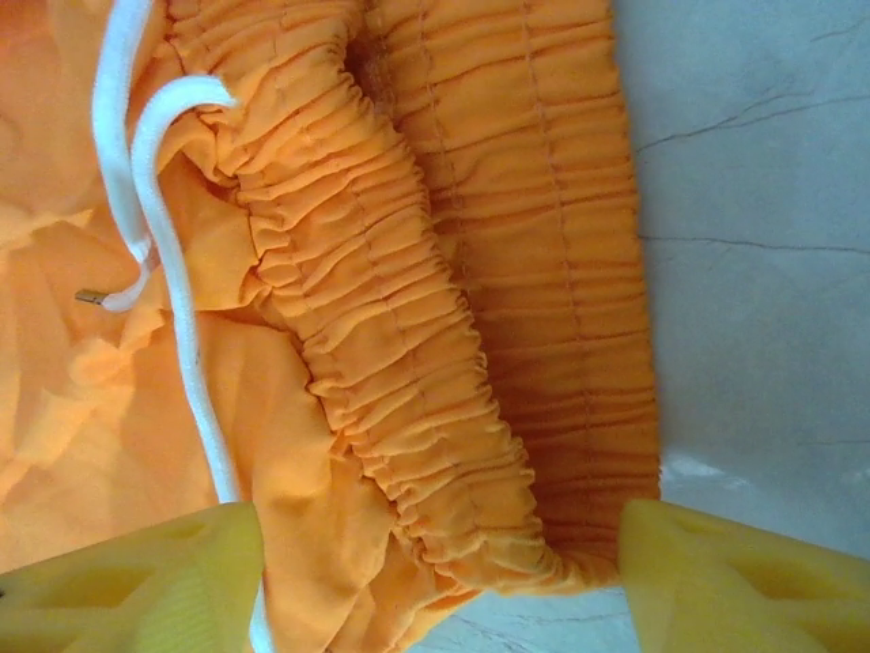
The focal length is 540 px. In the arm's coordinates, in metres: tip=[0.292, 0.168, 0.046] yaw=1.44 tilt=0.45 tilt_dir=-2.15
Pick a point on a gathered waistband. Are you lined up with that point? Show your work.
Gathered waistband: pixel (408, 354)
Where the gripper would land: (453, 506)
Gap right in the picture ≈ -0.010 m
Gap up in the picture ≈ 0.027 m
Picture right, in the arm's axes = (cos(yaw), sin(yaw)) = (cos(1.44), sin(1.44)) = (0.130, 0.991)
Picture up, in the arm's axes = (-sin(yaw), cos(yaw)) = (-0.991, 0.130)
Move = gap right × picture right + gap up × picture up = -0.010 × (0.130, 0.991) + 0.027 × (-0.991, 0.130) = (-0.028, -0.006) m
New position = tip + move = (0.292, 0.168) + (-0.028, -0.006) = (0.264, 0.162) m
Length of the move = √((-0.028)² + (-0.006)²) = 0.029 m
Lined up (within 0.02 m)? 0.029 ≥ 0.02, so no
